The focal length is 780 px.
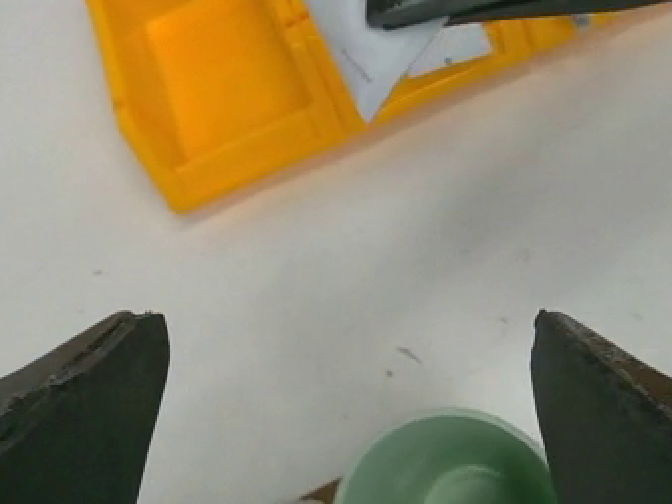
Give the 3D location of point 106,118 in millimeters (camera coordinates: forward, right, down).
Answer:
(554, -164, -96)

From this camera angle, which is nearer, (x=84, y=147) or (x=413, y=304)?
(x=413, y=304)

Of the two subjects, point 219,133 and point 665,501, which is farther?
point 219,133

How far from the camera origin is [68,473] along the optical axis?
10.4cm

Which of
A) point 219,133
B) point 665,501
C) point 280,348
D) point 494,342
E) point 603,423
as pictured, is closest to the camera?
point 665,501

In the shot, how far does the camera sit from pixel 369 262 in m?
0.473

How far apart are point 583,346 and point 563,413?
0.53 inches

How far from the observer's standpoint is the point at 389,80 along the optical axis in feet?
0.723

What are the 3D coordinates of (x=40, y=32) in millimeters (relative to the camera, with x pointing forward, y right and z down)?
(594, -228, -169)

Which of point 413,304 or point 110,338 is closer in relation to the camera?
point 110,338

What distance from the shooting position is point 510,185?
1.530 ft

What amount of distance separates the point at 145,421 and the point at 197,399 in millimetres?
342

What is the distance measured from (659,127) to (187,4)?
0.334 m

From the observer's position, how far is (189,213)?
1.687 ft

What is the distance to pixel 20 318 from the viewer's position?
0.522m

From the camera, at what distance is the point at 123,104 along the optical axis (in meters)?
0.459

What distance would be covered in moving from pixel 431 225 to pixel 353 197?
0.053 metres

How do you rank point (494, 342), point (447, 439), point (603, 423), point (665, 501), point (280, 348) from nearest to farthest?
1. point (665, 501)
2. point (603, 423)
3. point (447, 439)
4. point (494, 342)
5. point (280, 348)

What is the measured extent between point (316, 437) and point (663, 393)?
36.6cm

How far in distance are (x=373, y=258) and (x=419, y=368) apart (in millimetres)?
72

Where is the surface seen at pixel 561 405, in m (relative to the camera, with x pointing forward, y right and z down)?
(0.127, 0.037, 0.025)

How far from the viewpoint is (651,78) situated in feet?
1.524

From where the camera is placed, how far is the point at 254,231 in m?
0.499
